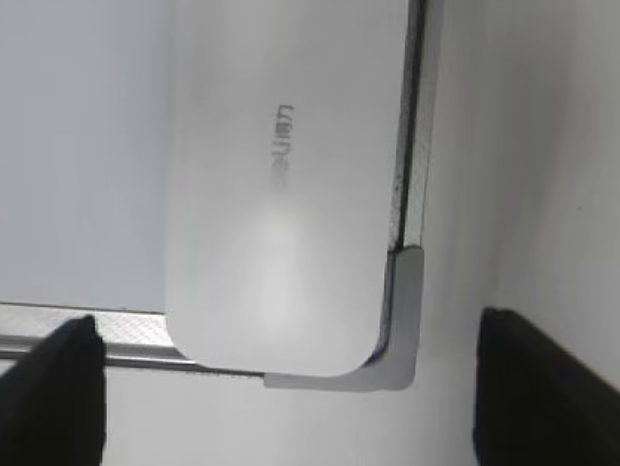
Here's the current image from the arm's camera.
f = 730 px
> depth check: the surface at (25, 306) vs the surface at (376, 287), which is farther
surface at (25, 306)
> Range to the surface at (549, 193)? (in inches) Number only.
9.4
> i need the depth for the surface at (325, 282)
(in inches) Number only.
8.3
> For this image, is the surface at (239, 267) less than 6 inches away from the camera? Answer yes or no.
No
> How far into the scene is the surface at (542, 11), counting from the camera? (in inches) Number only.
9.0
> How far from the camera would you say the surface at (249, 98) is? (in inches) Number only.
8.1
